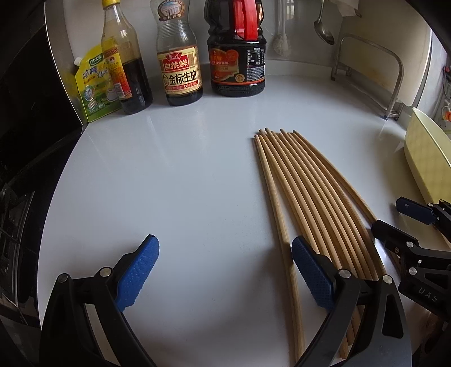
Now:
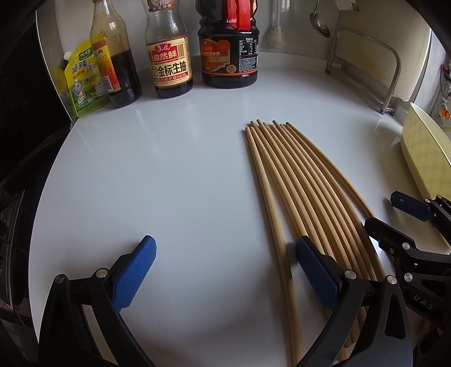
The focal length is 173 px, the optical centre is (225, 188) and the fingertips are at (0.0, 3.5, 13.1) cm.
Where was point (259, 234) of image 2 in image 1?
[265, 237]
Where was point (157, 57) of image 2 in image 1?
[168, 66]
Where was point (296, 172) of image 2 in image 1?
[303, 179]
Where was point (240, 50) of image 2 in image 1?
[248, 60]
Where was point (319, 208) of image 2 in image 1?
[324, 213]
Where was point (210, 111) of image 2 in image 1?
[220, 120]
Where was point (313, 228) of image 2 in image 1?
[318, 232]
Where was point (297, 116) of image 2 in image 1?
[304, 124]
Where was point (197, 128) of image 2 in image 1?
[208, 135]
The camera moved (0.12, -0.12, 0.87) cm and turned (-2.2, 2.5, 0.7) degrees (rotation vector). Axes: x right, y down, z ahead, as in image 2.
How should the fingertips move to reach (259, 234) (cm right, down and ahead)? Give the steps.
Same point in image 1: (265, 237)
Lens distortion: small
Corrected for the turn = (265, 237) rotated by (2.2, -2.5, -0.7) degrees = (257, 229)
Shift in y = 229 − 234 = -5 px, too small to triangulate
Estimated depth ≈ 12.2 cm
Right of the camera ≈ 2.5 cm
Down from the camera ≈ 3.4 cm
From the fingertips = (right, down, depth) − fingertips = (2.5, 3.4, 12.2) − (0.0, 3.5, 13.1) = (2.5, -0.1, -0.9) cm
Between the fingers? maybe
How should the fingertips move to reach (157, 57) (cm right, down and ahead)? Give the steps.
Same point in image 1: (168, 66)
Lens distortion: too large to triangulate
Estimated depth ≈ 18.2 cm
Right of the camera ≈ -9.9 cm
Down from the camera ≈ -18.9 cm
From the fingertips = (right, down, depth) − fingertips = (-9.9, -18.9, 18.2) − (0.0, 3.5, 13.1) = (-9.9, -22.4, 5.1) cm
Between the fingers? no
